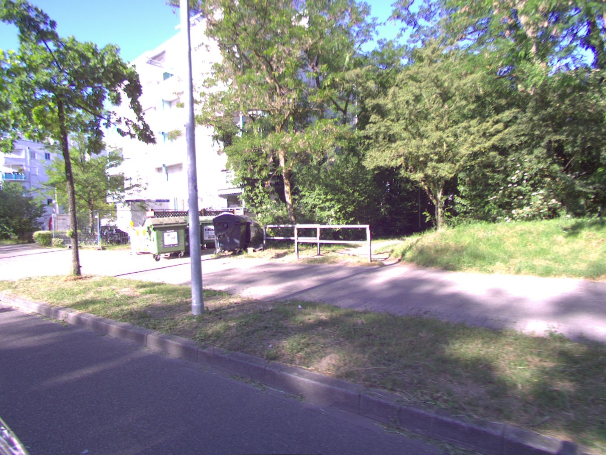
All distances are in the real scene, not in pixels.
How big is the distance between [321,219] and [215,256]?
485cm

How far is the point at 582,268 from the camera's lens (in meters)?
7.42

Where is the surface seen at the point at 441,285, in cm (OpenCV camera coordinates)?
(253, 103, 707)

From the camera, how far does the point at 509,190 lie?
14.1 meters

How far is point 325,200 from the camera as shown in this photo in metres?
15.6

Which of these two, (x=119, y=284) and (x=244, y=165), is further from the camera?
(x=244, y=165)

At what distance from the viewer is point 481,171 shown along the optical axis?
15787mm

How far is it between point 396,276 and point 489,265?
2037mm

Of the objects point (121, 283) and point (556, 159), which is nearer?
point (121, 283)

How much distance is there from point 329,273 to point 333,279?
0.78m

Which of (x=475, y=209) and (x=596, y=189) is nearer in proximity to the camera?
(x=596, y=189)

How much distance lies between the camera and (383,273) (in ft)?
27.5

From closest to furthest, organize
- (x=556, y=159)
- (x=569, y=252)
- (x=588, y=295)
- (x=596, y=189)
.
(x=588, y=295)
(x=569, y=252)
(x=596, y=189)
(x=556, y=159)

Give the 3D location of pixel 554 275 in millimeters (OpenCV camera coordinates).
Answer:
(4784, 884, 7473)

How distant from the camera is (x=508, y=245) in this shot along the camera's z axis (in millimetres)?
9350

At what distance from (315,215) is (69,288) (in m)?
10.1

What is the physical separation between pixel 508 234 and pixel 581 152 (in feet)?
18.1

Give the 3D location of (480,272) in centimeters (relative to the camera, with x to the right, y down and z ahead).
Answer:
(371, 92, 811)

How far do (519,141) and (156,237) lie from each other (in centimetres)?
1279

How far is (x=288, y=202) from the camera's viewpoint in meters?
19.0

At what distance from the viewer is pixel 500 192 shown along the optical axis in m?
14.8

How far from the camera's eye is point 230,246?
13.1 metres

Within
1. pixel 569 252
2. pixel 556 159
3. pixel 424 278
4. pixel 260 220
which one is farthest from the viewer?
pixel 260 220
